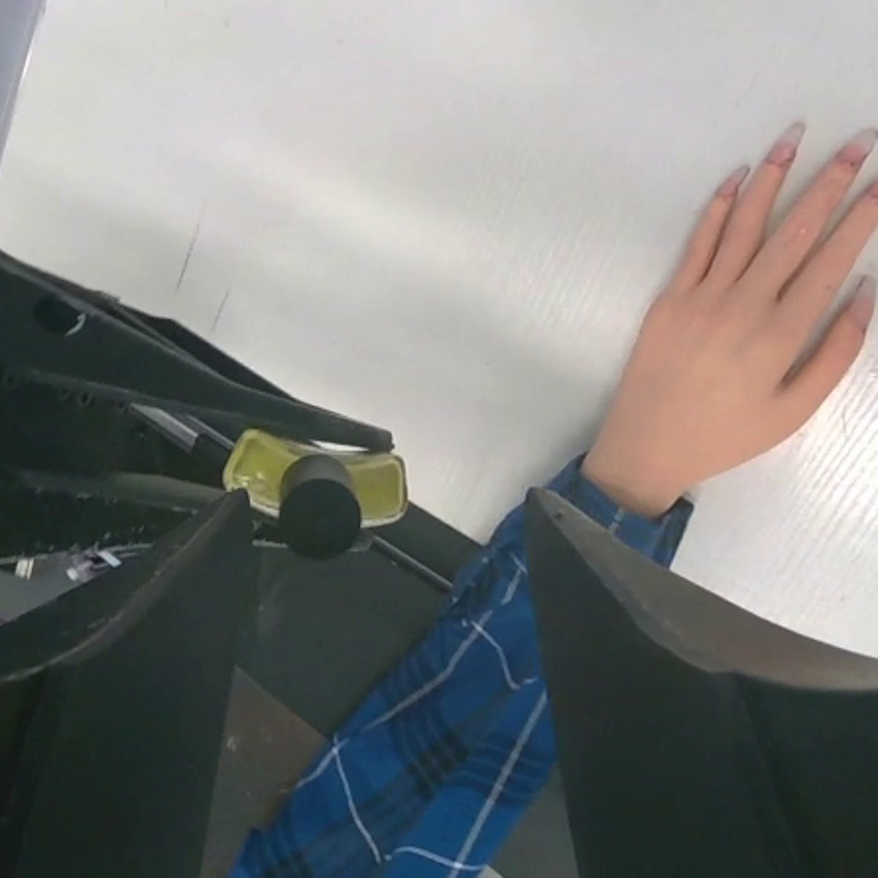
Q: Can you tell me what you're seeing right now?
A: A hand with long nails and a blue plaid sleeve rests on a white surface, with dark gripper jaws in front and a yellowish object with a round black part off to the left.
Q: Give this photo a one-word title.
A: Hand
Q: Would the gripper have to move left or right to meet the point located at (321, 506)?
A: left
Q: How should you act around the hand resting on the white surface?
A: Keep the gripper clear of it and don't try to grasp it.
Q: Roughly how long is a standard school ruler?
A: About 30 centimetres
